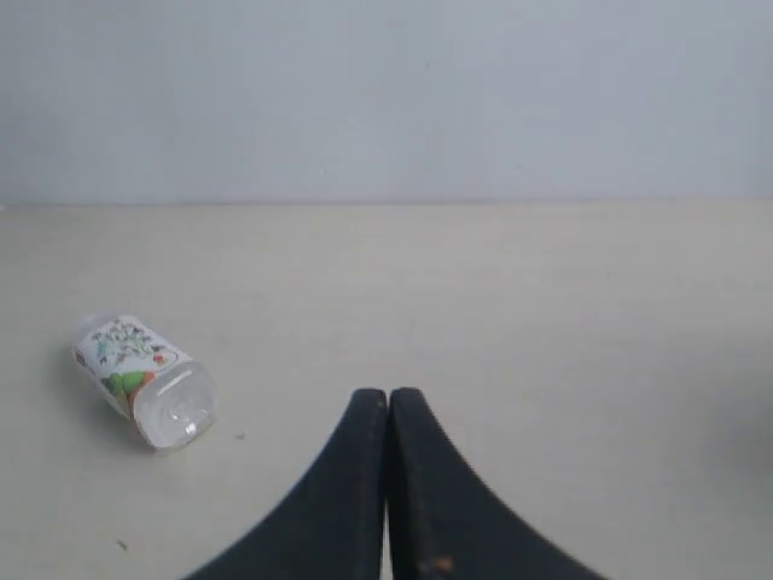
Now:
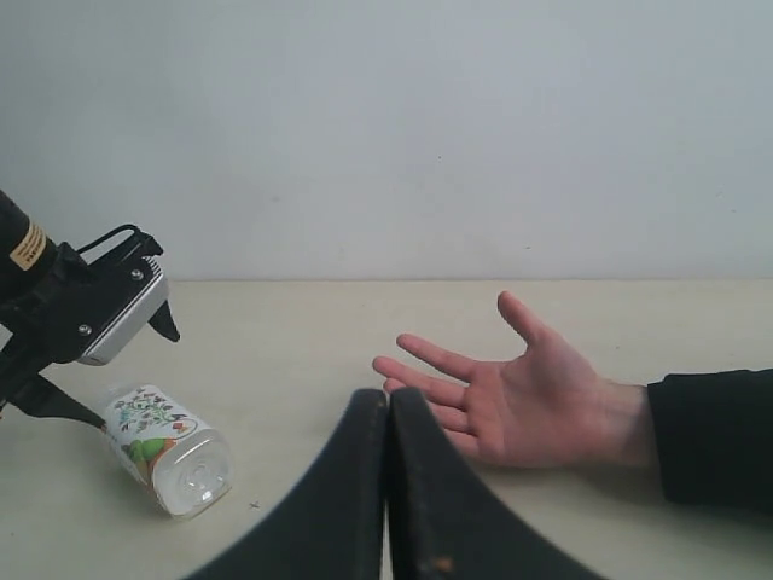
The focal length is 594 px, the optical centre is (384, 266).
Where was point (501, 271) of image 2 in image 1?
[493, 200]
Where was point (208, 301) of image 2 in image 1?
[187, 227]
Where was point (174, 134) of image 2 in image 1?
[144, 46]
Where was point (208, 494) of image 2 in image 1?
[192, 427]
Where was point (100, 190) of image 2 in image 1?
[67, 106]
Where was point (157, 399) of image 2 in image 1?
[135, 330]
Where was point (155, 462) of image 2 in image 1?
[135, 395]
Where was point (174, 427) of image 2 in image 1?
[154, 359]
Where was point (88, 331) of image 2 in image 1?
moved
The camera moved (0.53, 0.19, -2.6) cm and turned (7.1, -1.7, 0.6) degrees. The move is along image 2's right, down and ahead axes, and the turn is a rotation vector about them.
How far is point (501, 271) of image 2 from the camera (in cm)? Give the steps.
Match in image 1: (493, 200)
Lens distortion: small
Without the rotation = (493, 200) rotated by (-7.1, 1.7, -0.6) degrees = (510, 272)
Shift in x = 510 − 501 = 9 px, too small to triangulate
Depth ≈ 75.7 cm
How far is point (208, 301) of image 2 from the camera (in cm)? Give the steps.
Match in image 1: (187, 227)
Lens distortion: small
Without the rotation = (187, 227) rotated by (-7.1, 1.7, -0.6) degrees = (206, 303)
Shift in x = 206 − 208 = -2 px, too small to triangulate
Depth ≈ 85.1 cm
